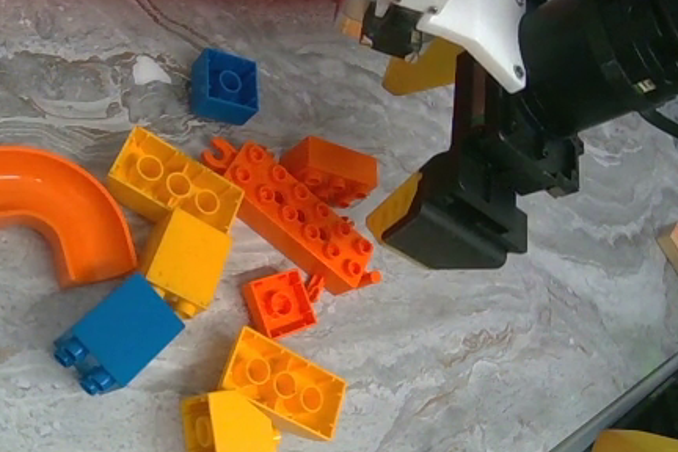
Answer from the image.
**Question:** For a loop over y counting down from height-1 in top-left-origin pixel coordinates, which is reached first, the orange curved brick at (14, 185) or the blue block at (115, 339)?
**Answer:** The blue block.

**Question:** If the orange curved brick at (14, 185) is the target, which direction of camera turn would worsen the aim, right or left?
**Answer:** Right.

